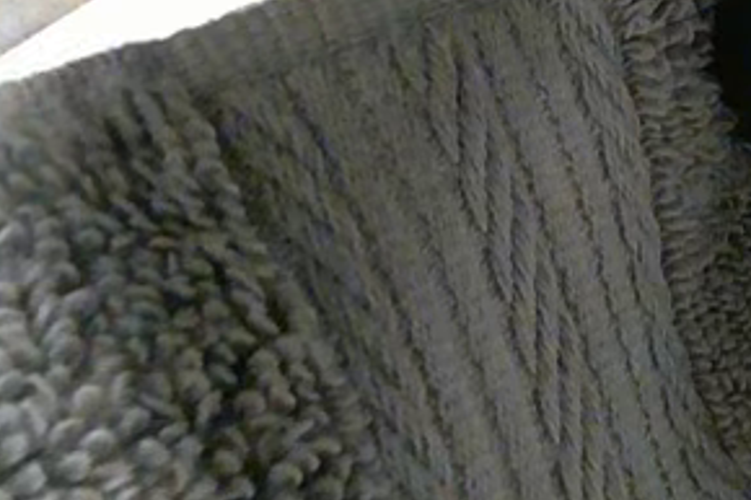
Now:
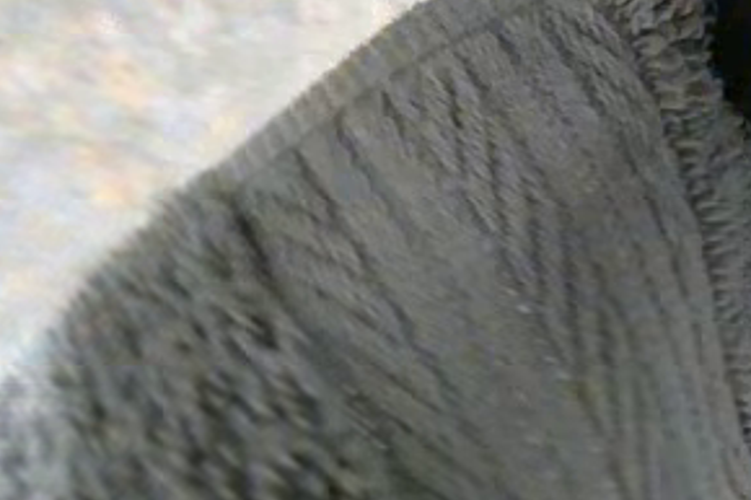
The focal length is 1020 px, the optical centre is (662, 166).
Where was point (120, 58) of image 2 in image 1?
out of view
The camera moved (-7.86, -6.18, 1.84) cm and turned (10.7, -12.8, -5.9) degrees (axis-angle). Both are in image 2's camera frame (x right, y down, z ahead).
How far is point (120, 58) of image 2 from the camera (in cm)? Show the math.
Match in image 1: out of view, so can't triangulate
Estimated depth ≈ 60.2 cm
